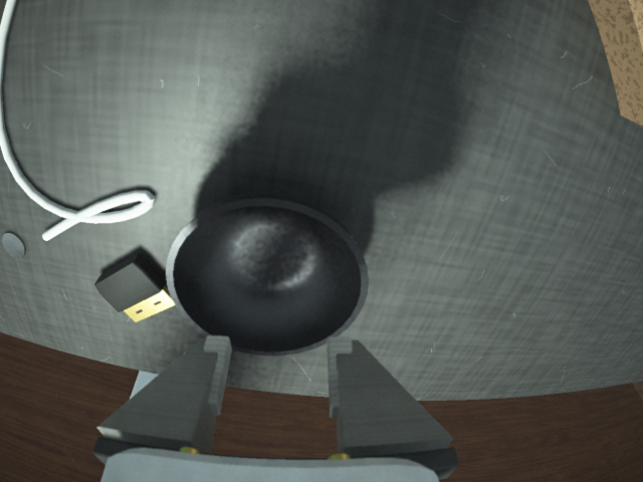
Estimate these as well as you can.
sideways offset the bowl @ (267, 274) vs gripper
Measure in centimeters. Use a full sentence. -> The arm's lateral step to align the jaws with the bowl @ (267, 274) is 0.9 cm left.
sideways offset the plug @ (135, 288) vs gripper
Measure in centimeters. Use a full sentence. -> The arm's lateral step to align the jaws with the plug @ (135, 288) is 7.7 cm left.
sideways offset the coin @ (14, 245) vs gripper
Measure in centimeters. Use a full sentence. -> The arm's lateral step to align the jaws with the coin @ (14, 245) is 15.8 cm left.
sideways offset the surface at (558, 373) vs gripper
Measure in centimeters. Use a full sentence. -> The arm's lateral step to align the jaws with the surface at (558, 373) is 22.6 cm right.
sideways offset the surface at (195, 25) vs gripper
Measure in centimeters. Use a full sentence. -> The arm's lateral step to align the jaws with the surface at (195, 25) is 3.3 cm left.
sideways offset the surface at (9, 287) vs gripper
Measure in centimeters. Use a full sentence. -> The arm's lateral step to align the jaws with the surface at (9, 287) is 18.4 cm left.
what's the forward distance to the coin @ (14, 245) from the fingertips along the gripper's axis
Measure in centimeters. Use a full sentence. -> For the fingertips to be even with the coin @ (14, 245), the arm must advance 5.4 cm.
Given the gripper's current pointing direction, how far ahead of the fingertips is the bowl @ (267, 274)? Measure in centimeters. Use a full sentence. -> Along where the gripper points, the separation between its tips and the bowl @ (267, 274) is 5.5 cm.
